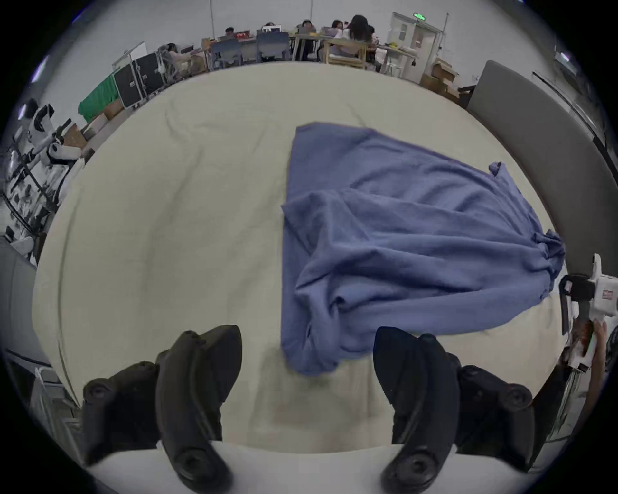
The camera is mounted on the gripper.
Does the spot at pixel column 218, row 205 sit beyond the 4 in mark from the camera?

yep

What depth would a depth sensor at the camera report for the spot at pixel column 436, row 187? Reply in plain English.

9.2 in.

How far away from the viewer does the spot at pixel column 254, row 246 sit? Reply in plain English.

Around 7.1 in.

The spot at pixel column 427, row 127 is how far from the camera? Reply in plain English.

Depth: 13.9 in.

